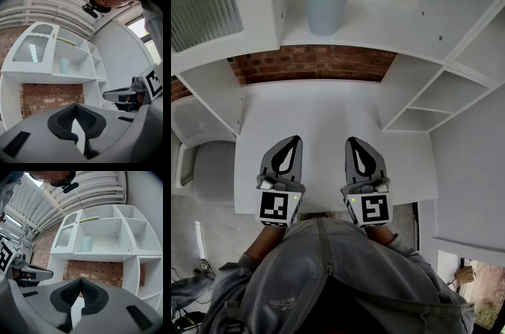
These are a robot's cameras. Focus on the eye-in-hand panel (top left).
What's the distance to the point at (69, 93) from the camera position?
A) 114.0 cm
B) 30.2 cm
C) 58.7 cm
C
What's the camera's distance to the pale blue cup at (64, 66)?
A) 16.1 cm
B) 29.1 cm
B
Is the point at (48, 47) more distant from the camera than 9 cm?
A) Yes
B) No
A
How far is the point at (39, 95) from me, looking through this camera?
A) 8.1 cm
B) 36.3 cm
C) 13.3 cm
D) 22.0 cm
B
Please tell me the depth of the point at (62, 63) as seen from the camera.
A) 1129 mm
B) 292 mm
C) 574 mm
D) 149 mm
B
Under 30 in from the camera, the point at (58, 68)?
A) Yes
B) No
A
